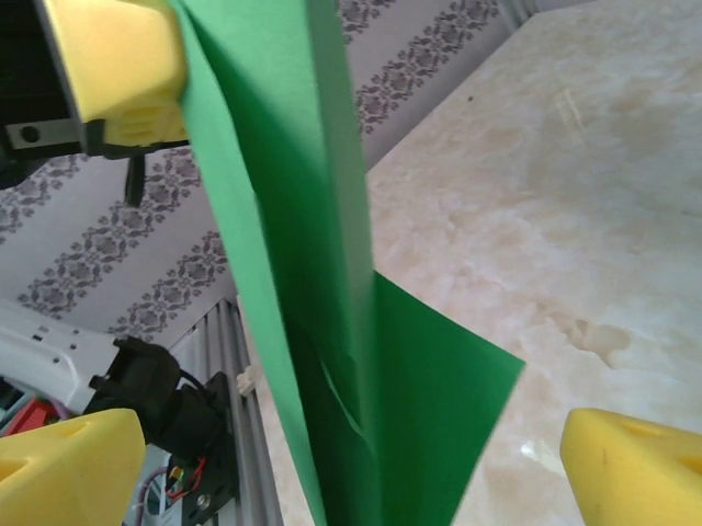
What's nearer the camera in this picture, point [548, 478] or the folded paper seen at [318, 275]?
The folded paper seen at [318, 275]
